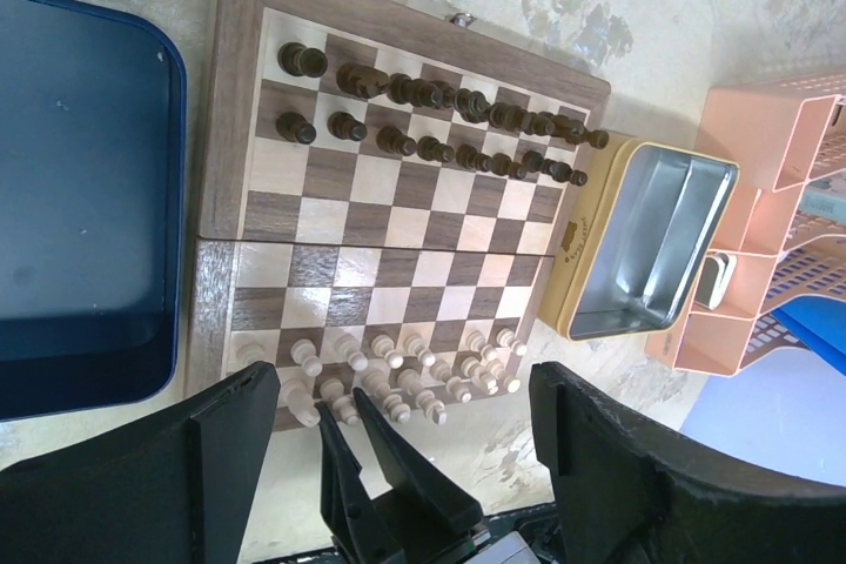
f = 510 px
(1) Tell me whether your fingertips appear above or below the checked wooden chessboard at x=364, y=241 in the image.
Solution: below
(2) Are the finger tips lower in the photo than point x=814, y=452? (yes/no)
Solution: no
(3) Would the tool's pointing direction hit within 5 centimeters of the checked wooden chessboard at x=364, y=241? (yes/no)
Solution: no
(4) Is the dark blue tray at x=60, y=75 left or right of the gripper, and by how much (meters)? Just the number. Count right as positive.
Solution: -0.167
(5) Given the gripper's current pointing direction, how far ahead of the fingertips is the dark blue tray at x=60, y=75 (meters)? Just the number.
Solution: 0.147
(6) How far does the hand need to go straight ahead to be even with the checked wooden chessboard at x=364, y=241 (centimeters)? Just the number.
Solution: 16.3
